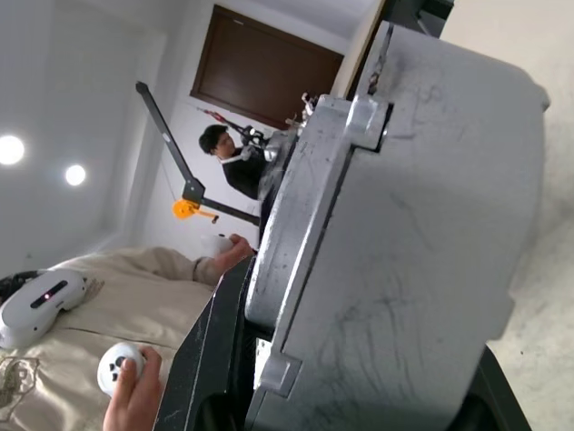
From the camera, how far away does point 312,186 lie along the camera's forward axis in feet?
0.21

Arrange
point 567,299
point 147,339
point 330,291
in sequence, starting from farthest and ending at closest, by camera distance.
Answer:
point 147,339 → point 567,299 → point 330,291

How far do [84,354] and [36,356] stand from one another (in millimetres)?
62

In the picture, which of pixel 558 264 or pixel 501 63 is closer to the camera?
pixel 501 63

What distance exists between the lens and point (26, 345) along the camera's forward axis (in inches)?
18.43

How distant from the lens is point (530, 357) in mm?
213

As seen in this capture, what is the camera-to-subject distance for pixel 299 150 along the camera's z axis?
2.62 inches

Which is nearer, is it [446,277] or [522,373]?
[446,277]

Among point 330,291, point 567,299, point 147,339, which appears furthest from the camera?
point 147,339

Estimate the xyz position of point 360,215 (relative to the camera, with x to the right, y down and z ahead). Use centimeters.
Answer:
(1.1, 0.0, 5.6)

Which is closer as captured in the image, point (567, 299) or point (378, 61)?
point (378, 61)

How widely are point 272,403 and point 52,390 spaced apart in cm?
52.0

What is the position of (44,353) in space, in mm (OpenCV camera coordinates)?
(-323, 183, 468)

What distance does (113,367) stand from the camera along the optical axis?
406 mm

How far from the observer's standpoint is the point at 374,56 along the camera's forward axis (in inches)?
2.49

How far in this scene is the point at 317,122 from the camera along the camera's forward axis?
0.224 feet

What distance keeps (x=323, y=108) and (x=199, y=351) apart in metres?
0.05

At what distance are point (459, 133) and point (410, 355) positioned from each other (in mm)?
36

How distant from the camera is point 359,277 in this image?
55 mm

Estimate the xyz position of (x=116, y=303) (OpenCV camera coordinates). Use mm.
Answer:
(-264, 136, 550)

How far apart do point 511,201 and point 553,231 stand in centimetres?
22.1

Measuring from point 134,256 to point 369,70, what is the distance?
0.69 meters

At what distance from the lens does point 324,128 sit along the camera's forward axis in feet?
0.22
